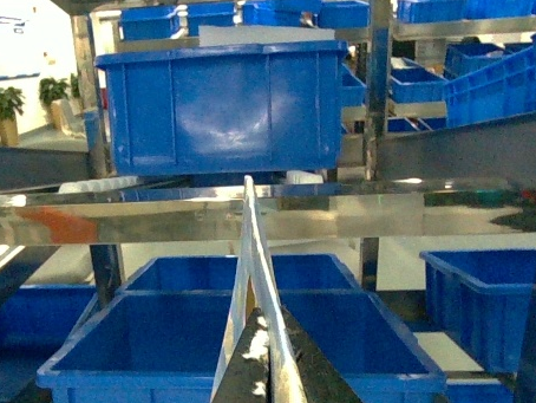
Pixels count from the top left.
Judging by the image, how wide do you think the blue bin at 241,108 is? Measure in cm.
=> Roughly 17 centimetres.
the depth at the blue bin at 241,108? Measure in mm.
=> Depth: 664 millimetres.
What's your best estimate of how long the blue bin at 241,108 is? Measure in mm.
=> Estimated 324 millimetres.
